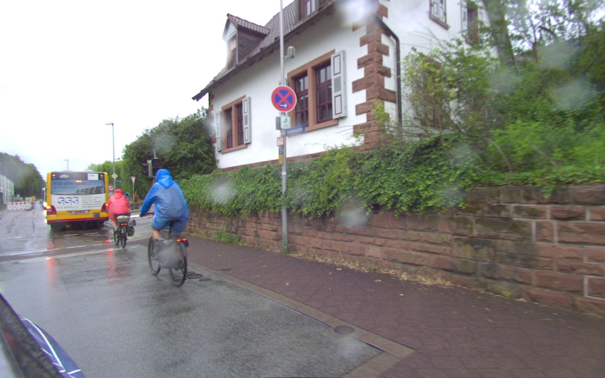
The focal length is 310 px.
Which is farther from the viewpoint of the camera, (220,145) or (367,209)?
(220,145)

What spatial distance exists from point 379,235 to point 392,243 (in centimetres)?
30

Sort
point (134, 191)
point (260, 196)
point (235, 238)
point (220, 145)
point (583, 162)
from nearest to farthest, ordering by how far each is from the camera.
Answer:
point (583, 162)
point (260, 196)
point (235, 238)
point (220, 145)
point (134, 191)

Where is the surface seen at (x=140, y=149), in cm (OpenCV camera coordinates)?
(-706, -167, 1406)

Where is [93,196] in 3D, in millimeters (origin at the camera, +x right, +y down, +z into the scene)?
(-9864, 416, 15168)

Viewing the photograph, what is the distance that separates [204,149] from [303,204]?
9494 millimetres

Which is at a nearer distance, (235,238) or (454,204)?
(454,204)

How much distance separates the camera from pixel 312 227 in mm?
6748

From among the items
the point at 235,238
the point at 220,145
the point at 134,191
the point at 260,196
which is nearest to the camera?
the point at 260,196

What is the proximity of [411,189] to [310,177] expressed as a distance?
2.57 metres

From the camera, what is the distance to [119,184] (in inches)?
1456

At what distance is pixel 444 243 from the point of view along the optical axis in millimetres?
4640

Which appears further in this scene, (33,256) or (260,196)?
(33,256)

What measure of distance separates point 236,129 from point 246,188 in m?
5.34

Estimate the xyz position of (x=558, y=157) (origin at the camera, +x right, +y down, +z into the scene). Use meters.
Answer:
(3.84, -0.43, 4.64)

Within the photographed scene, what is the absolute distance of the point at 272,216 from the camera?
7.84m

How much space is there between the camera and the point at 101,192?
15.4 m

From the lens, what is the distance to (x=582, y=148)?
4.56 m

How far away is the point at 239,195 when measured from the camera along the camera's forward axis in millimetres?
9097

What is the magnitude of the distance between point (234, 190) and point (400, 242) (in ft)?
18.3

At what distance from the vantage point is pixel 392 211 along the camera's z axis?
16.8 feet

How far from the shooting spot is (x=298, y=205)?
6.86m

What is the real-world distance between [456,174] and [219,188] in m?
7.63
